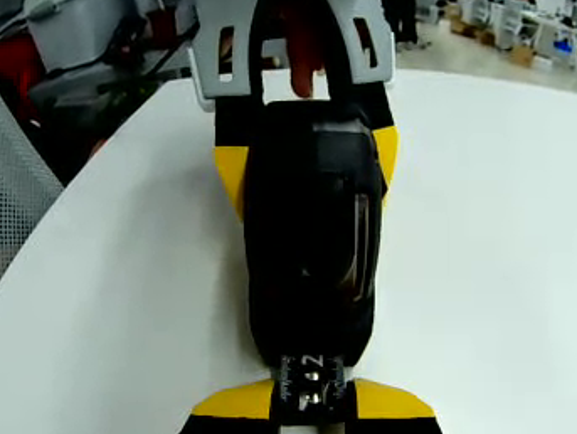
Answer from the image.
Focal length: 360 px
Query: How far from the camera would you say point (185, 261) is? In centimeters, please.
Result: 19.9 cm
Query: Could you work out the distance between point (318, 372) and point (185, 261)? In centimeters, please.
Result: 10.7 cm
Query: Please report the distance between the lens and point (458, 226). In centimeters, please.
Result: 20.2 cm
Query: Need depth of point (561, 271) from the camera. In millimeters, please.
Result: 163 mm
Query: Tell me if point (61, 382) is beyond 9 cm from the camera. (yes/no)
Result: Yes
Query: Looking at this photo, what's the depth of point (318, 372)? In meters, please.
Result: 0.125 m
